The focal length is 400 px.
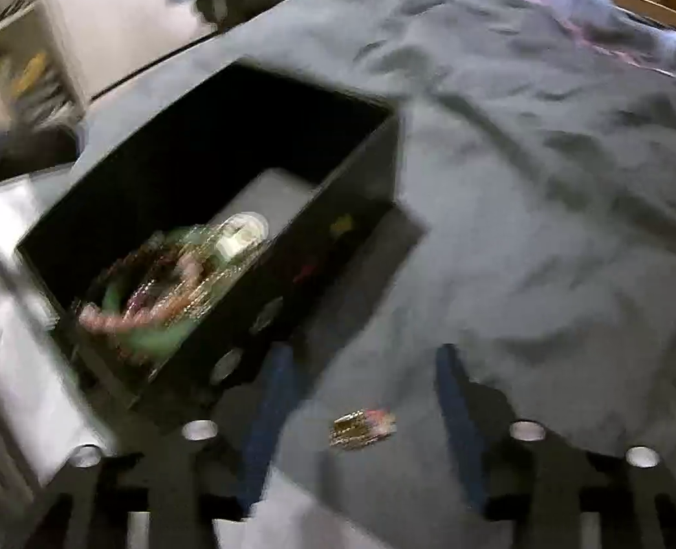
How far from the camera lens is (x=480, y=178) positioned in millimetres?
235

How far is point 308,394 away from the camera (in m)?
0.17

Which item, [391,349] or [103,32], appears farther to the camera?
[103,32]

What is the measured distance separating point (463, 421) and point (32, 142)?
0.16 metres

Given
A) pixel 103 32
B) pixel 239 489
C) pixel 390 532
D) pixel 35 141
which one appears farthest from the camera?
pixel 103 32

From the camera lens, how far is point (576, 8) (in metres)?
0.34

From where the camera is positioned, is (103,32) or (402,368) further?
(103,32)

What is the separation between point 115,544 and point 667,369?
220 millimetres

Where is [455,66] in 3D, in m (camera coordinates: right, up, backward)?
(0.089, 0.162, -0.272)

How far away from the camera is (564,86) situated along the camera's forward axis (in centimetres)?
27.9

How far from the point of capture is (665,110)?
236 millimetres

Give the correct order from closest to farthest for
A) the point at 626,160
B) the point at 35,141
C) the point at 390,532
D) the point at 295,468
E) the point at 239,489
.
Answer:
the point at 239,489 → the point at 35,141 → the point at 390,532 → the point at 295,468 → the point at 626,160

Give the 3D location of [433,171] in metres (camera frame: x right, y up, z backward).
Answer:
(0.060, 0.066, -0.243)

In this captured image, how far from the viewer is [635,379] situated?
143 millimetres

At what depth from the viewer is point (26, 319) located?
0.18m

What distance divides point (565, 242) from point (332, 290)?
5.19 inches

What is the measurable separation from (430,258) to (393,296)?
3.0 centimetres

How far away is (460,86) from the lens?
0.822 feet

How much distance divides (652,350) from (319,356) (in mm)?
163

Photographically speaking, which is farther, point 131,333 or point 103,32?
point 103,32

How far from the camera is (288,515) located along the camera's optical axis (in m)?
0.13

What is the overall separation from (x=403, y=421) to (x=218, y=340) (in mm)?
79

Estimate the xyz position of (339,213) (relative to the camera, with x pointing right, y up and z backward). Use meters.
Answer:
(0.001, 0.027, -0.174)
